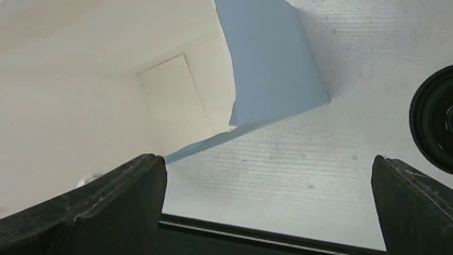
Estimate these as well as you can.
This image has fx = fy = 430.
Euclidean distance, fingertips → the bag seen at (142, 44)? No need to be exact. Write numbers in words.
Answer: Twenty-nine centimetres.
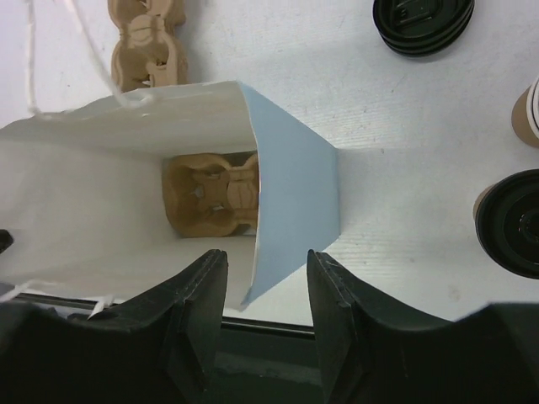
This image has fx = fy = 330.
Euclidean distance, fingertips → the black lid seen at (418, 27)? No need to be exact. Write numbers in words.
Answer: Thirty centimetres.
